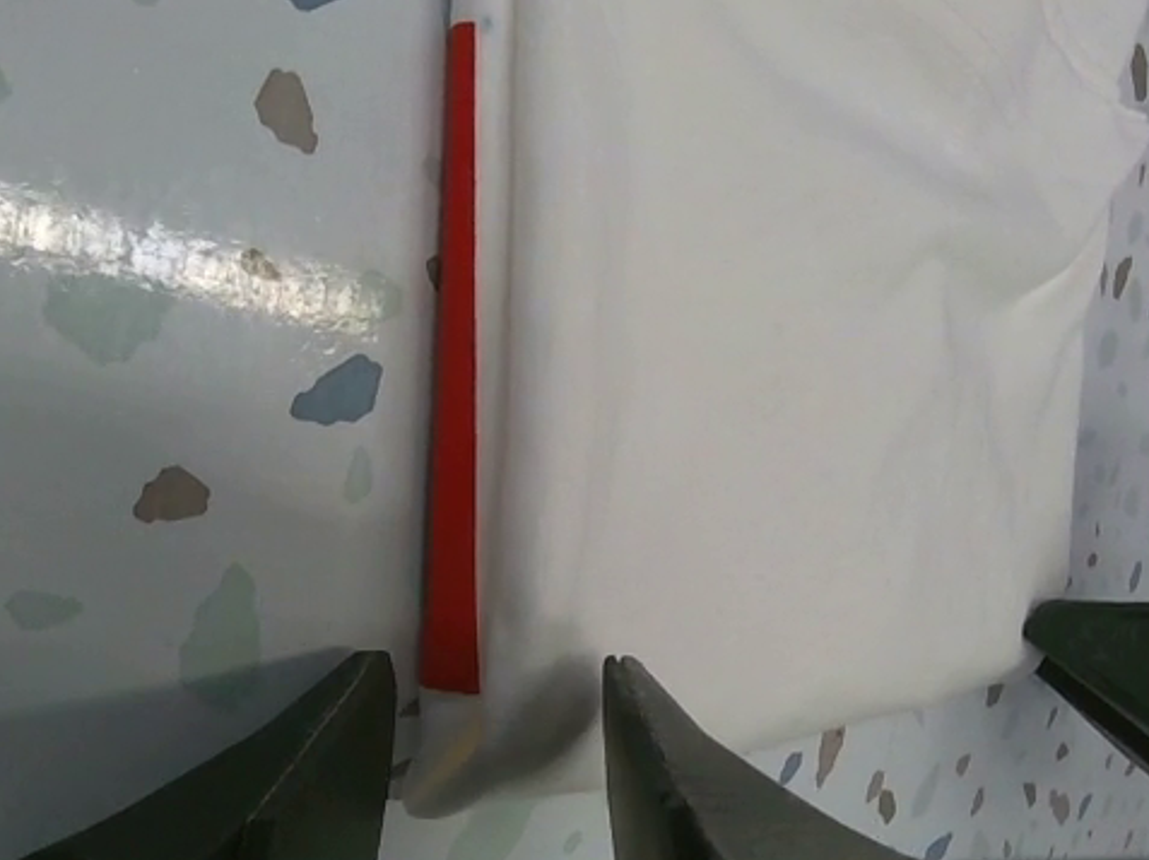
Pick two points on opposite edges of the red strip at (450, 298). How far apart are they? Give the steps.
Real size: about 10.3 cm
Opposite edges: (450, 30), (450, 692)
Size in the image = 692 - 30 = 662 px
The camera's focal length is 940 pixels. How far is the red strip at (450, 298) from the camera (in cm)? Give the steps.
Distance from the camera = focal length * real size / size in the image = 940 * 10.3 / 662 = 14.6 cm
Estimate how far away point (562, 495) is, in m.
0.147
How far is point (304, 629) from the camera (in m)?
0.143
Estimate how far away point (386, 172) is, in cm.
14.0
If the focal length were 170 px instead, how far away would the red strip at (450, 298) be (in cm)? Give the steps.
Distance from the camera = focal length * real size / size in the image = 170 * 10.3 / 662 = 2.6 cm
